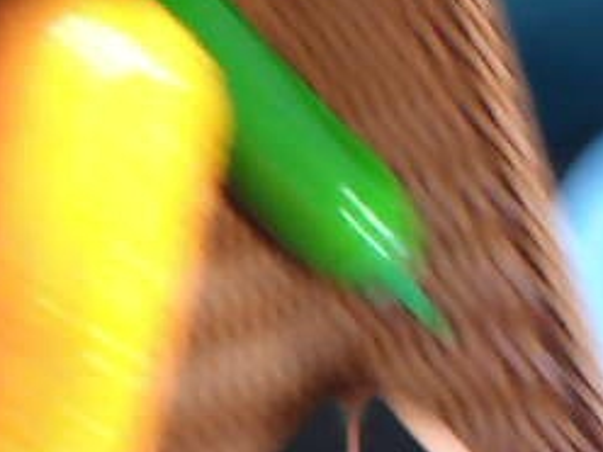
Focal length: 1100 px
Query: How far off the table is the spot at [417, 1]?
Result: 4.8 centimetres.
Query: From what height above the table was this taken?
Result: 24.3 centimetres.
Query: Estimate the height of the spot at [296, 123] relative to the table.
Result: 3.7 centimetres.
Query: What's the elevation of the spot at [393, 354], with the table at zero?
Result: 1.8 centimetres.
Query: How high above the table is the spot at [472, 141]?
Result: 5.1 centimetres.
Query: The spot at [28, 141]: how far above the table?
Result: 4.8 centimetres.
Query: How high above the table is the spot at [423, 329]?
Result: 2.7 centimetres.
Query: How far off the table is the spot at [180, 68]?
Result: 5.2 centimetres.
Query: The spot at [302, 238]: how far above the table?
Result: 3.1 centimetres.
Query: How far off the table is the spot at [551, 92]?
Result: 0.0 centimetres.
